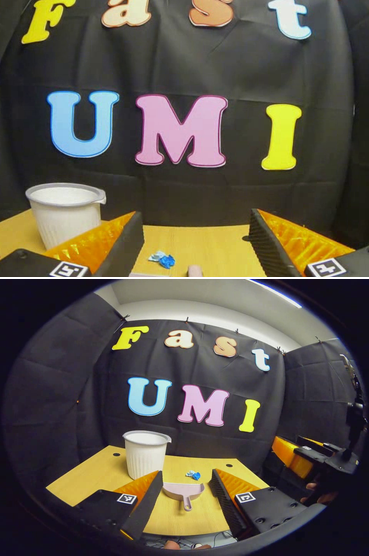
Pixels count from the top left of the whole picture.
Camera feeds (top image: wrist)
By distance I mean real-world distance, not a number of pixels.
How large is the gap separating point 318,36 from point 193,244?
118.2cm

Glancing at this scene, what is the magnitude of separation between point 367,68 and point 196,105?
83.0cm

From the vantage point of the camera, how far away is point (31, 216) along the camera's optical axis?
2.661 feet

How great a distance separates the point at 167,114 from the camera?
2.833ft

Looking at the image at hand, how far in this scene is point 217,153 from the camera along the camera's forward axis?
0.87 metres

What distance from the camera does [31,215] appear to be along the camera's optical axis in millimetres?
827

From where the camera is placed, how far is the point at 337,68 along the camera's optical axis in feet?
2.67

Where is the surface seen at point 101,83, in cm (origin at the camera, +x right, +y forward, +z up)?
(-35.0, 86.5, 25.4)

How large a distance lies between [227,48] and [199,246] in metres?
0.89

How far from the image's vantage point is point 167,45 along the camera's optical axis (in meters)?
0.84

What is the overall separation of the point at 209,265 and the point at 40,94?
1014 mm

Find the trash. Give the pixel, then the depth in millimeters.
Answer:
[164,259], 569 millimeters

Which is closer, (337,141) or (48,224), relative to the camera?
(48,224)

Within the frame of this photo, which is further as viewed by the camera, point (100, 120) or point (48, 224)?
point (100, 120)

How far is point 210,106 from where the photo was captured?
855 millimetres

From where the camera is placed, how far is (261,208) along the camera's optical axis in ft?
2.92

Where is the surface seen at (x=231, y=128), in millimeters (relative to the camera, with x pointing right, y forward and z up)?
(185, 861, 40)
